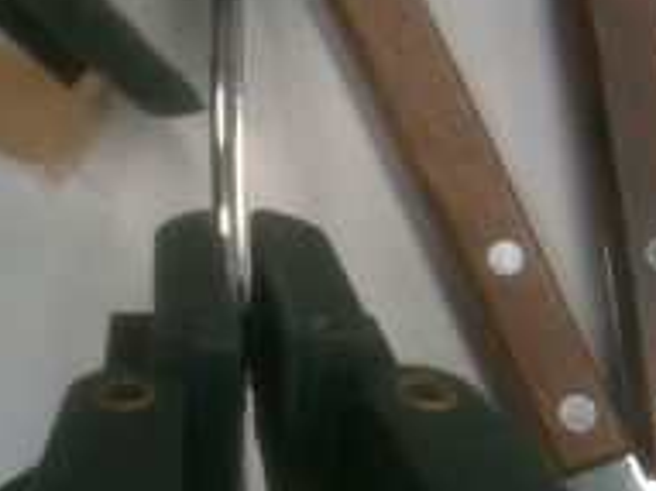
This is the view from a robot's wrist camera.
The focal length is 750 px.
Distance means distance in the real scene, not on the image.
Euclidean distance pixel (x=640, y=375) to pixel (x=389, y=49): 70mm
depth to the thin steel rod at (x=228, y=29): 121mm
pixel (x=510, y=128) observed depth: 151mm
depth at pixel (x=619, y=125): 142mm
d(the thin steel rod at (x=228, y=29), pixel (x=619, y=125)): 71mm
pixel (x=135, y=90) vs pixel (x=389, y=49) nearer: pixel (x=135, y=90)
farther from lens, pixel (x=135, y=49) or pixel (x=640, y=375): pixel (x=640, y=375)
